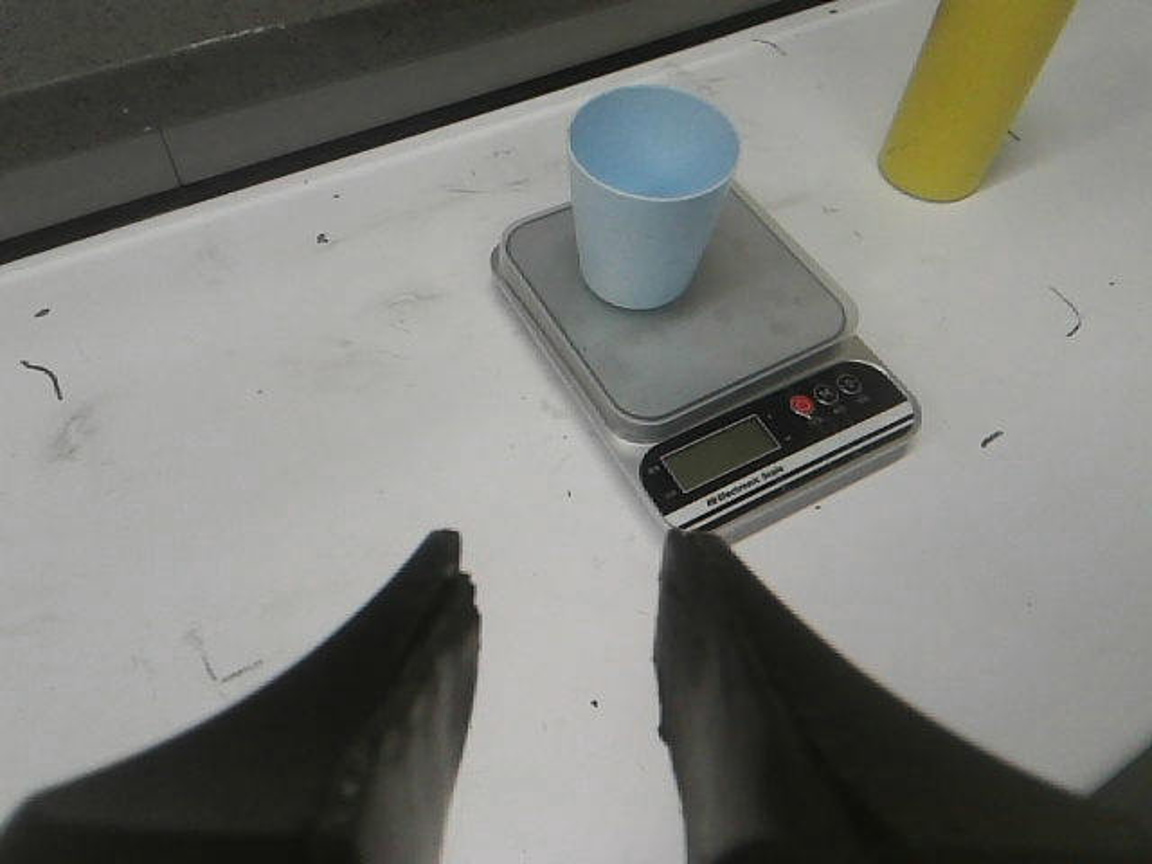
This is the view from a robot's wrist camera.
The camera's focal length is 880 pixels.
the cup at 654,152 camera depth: 42.2cm
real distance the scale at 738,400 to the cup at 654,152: 12.5cm
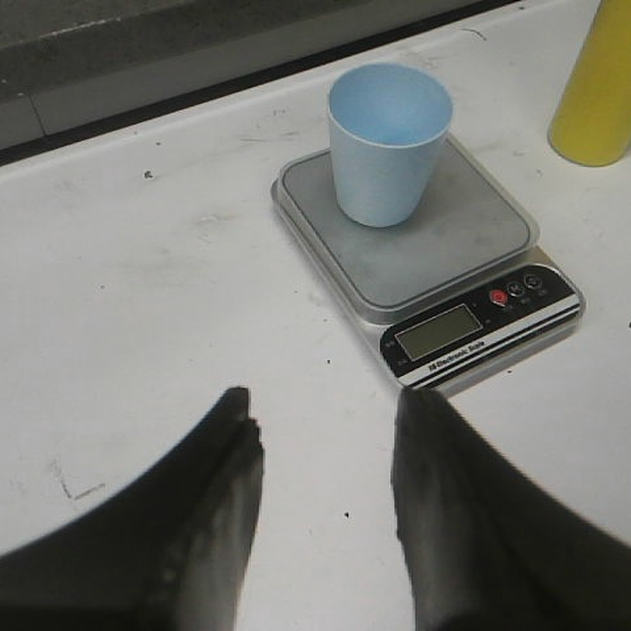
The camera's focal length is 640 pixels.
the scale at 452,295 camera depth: 42.3cm
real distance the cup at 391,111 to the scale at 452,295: 12.7cm
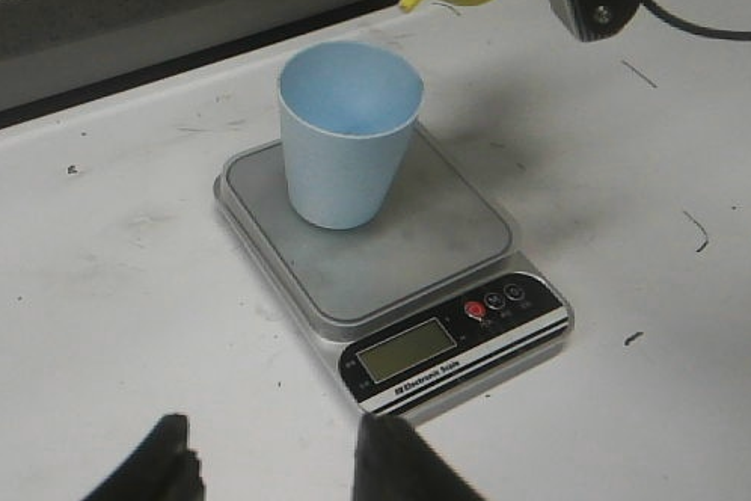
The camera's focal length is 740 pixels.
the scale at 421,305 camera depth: 42.0cm
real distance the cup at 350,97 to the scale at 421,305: 12.5cm
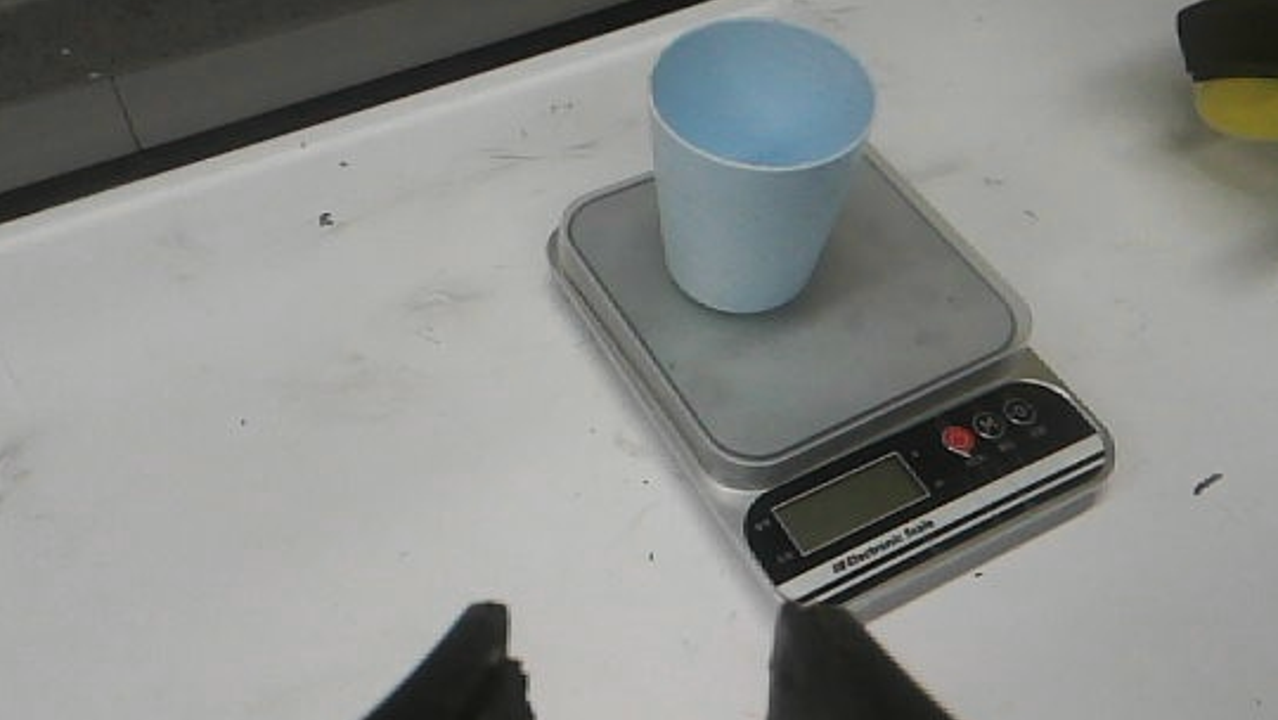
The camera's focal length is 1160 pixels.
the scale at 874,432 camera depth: 42.0cm
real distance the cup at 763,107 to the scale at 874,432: 12.4cm
